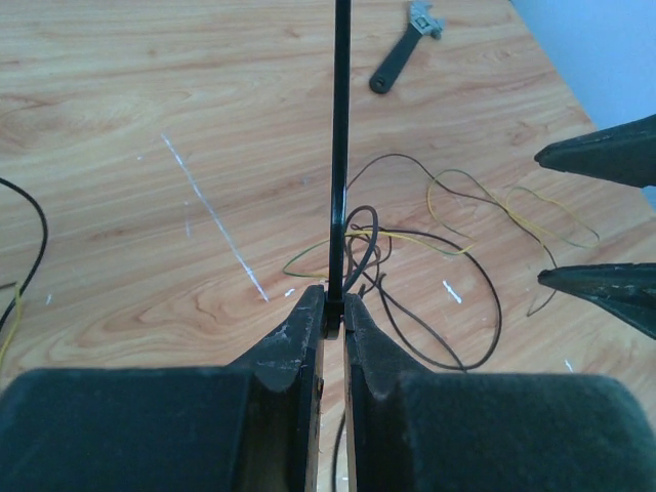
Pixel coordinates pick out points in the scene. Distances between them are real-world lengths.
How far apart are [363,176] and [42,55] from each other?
291 mm

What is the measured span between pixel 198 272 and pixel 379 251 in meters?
0.16

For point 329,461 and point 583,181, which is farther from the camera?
point 583,181

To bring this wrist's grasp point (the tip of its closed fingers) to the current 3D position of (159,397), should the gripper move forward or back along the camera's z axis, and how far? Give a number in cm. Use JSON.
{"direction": "back", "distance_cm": 11.7}

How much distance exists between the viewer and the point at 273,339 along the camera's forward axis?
0.10 m

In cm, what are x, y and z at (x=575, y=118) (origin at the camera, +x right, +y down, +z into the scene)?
(34.1, -18.6, 56.0)

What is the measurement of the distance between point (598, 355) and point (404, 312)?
226mm

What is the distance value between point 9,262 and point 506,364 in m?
0.40

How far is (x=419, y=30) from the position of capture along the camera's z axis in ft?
1.64

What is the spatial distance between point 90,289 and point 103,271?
15 mm

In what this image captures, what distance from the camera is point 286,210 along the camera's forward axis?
0.35m

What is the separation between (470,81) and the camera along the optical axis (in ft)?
1.67

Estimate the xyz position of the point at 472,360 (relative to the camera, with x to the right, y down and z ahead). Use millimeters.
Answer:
(124, 99, 358)

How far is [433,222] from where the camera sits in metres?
0.40

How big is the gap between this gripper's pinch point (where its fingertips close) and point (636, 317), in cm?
13.7

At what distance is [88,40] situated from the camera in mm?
346

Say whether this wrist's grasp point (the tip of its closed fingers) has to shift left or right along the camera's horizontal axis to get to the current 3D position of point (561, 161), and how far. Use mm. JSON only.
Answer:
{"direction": "right", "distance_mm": 109}

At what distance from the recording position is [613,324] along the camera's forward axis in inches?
17.12

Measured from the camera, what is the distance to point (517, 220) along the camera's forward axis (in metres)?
0.44

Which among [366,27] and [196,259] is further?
[366,27]

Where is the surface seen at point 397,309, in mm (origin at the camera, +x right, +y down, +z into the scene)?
(55, 52, 351)

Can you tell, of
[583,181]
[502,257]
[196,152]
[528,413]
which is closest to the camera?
[528,413]

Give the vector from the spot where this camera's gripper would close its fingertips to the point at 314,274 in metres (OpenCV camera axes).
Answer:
(-0.016, 0.002, 0.188)

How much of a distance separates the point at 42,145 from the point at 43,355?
15.8 cm

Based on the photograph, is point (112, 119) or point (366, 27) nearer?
point (112, 119)

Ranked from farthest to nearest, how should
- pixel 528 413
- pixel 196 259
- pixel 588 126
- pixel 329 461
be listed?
pixel 588 126
pixel 196 259
pixel 329 461
pixel 528 413

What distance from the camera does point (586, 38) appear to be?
0.61 metres
